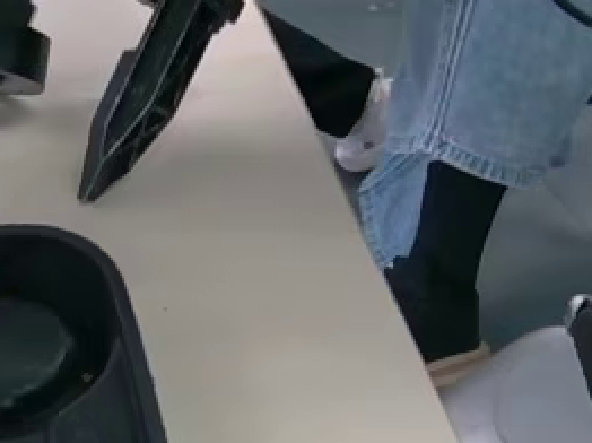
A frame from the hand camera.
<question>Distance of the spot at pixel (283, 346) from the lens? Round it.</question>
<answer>Around 25 cm.</answer>
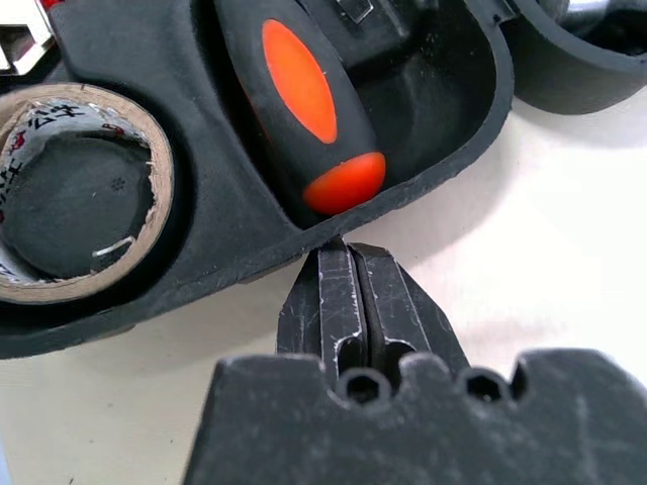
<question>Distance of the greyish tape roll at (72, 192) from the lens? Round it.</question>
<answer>Around 11 cm.</answer>
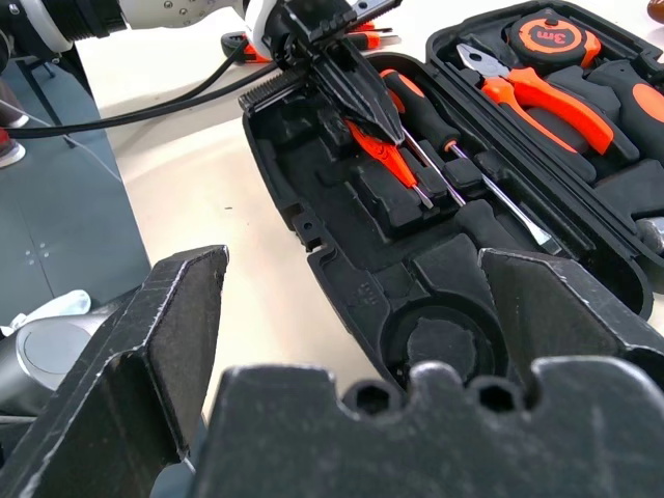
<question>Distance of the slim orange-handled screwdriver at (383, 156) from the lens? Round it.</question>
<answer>Around 26 cm.</answer>
